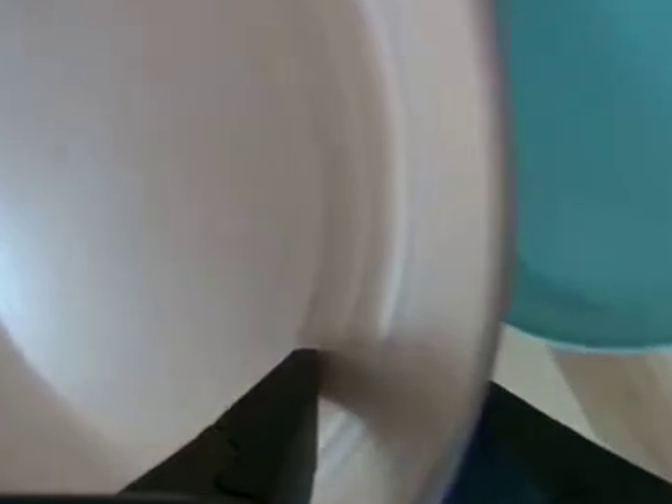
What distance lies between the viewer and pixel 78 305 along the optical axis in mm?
150

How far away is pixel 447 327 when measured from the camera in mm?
77

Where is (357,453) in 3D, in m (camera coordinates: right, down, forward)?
(0.003, 0.031, 0.092)

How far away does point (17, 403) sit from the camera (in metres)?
0.16

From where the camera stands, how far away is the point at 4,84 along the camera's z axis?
14.4 centimetres

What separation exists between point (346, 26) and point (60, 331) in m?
0.11

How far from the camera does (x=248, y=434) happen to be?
7.1 cm

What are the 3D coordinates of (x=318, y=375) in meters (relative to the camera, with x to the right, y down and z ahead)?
(-0.003, 0.020, 0.096)

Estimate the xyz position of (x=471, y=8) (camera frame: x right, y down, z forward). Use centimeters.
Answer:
(1.4, -2.6, 6.5)

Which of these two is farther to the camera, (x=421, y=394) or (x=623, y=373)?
(x=623, y=373)

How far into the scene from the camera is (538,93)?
25.0 cm

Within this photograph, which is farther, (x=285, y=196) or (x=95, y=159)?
(x=95, y=159)

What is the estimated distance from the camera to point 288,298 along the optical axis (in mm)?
117

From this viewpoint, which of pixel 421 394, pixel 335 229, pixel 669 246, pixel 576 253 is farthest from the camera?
pixel 576 253

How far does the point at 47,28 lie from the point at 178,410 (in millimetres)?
91

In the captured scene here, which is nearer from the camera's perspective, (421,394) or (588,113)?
(421,394)

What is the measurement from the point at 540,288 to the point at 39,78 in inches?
8.29

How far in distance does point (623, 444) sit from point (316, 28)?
0.25m

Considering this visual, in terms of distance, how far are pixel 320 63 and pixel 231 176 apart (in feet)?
0.10

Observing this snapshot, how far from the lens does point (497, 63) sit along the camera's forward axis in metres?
0.07

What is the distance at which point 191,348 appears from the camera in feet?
0.44

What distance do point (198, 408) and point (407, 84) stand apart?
90 millimetres

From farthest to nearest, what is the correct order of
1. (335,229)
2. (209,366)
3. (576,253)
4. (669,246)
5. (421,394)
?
1. (576,253)
2. (669,246)
3. (209,366)
4. (335,229)
5. (421,394)
